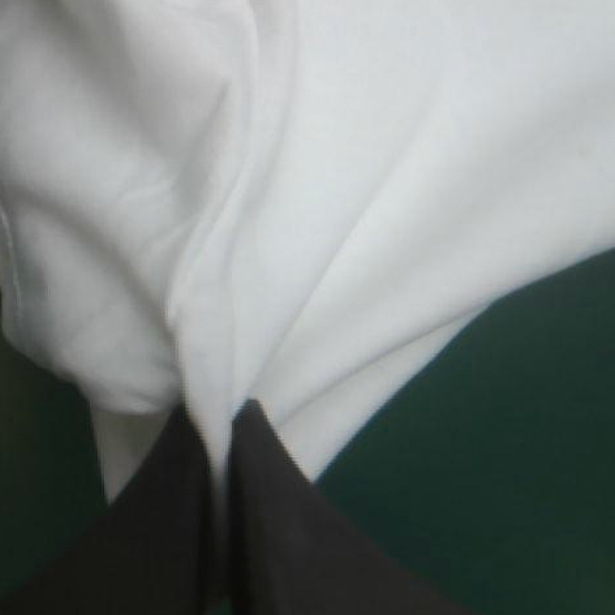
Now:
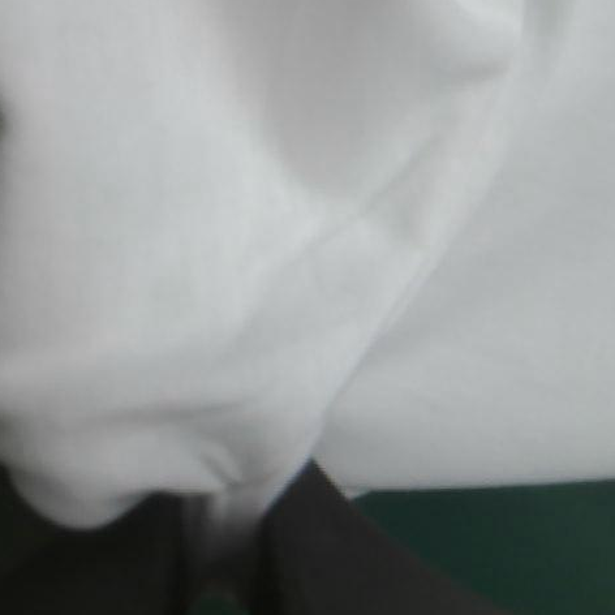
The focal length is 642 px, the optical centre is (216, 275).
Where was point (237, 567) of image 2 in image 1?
moved
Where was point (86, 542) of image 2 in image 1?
on the gripper
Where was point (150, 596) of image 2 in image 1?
on the gripper
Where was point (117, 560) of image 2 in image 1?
on the gripper
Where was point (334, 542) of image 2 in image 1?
on the gripper
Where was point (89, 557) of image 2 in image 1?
on the gripper
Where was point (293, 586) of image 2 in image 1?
on the gripper
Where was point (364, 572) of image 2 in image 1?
on the gripper
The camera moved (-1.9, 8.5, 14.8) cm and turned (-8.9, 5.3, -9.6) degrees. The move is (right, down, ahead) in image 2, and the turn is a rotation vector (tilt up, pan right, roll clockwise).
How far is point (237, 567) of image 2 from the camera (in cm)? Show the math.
Match in image 1: it moved, so can't triangulate
Estimated depth ≈ 8.8 cm
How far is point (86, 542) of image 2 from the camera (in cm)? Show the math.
Match in image 1: it moves with the camera, so can't triangulate
Estimated depth ≈ 7.3 cm
